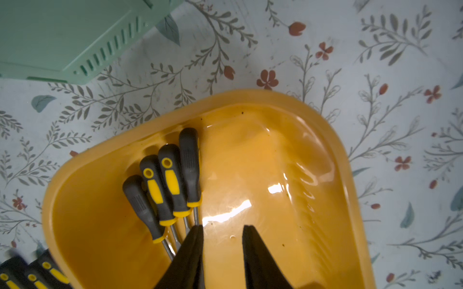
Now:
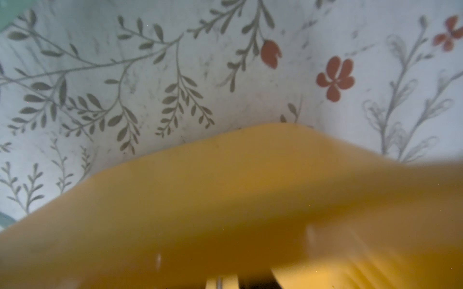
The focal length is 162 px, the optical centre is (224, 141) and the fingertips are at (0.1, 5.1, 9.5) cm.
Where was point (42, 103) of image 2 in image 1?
[110, 111]
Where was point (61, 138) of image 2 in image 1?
[118, 130]
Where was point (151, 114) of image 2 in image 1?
[168, 111]
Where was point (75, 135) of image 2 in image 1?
[126, 128]
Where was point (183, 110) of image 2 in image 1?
[185, 107]
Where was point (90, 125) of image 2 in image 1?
[135, 121]
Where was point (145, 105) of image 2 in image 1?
[165, 107]
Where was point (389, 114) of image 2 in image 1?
[303, 97]
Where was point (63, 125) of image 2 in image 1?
[120, 123]
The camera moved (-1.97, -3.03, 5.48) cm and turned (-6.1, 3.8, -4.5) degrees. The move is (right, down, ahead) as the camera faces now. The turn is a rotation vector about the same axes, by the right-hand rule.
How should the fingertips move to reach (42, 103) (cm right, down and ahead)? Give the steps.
In image 1: (110, 111)
Lens distortion: small
Corrected for the turn = (110, 111) rotated by (6.1, -3.8, 4.5) degrees = (93, 81)
Parallax in x = 93 - 42 = 51 px
Pixels from centre = 93 - 224 = -131 px
Depth = (focal length × move right - pixels from centre × move ahead) / parallax = (162 × (-1.97) - (-131) × 5.48) / 51 = (-319.14 - (-717.88)) / 51 = 398.74 / 51 = 7.8 cm
Right of the camera = (x - centre x) × depth / focal length = (42 - 224) × 7.8 / 162 = -8.8 cm
Down from the camera = (y - centre y) × depth / focal length = (103 - 141) × 7.8 / 162 = -1.8 cm
From the fingertips = (right, down, depth) - fingertips = (-8.8, -1.8, 7.8) - (0.1, 5.1, 9.5) = (-8.9, -6.9, -1.7) cm
Between the fingers? no
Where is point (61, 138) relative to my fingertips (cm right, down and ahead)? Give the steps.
In image 1: (118, 130)
Lens distortion: small
Corrected for the turn = (118, 130) rotated by (6.1, -3.8, 4.5) degrees = (102, 102)
Parallax in x = 102 - 61 = 41 px
Pixels from centre = 102 - 224 = -122 px
Depth = (focal length × move right - pixels from centre × move ahead) / parallax = (162 × (-1.97) - (-122) × 5.48) / 41 = (-319.14 - (-668.56)) / 41 = 349.42 / 41 = 8.5 cm
Right of the camera = (x - centre x) × depth / focal length = (61 - 224) × 8.5 / 162 = -8.6 cm
Down from the camera = (y - centre y) × depth / focal length = (138 - 141) × 8.5 / 162 = -0.2 cm
From the fingertips = (right, down, depth) - fingertips = (-8.6, -0.2, 8.5) - (0.1, 5.1, 9.5) = (-8.7, -5.3, -1.0) cm
Between the fingers? no
